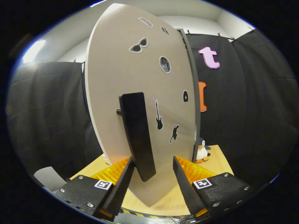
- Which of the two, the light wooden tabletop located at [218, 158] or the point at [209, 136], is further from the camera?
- the point at [209, 136]
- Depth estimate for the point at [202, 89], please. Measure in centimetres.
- 78.9 centimetres
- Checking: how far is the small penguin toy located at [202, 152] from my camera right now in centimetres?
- 59.6 centimetres
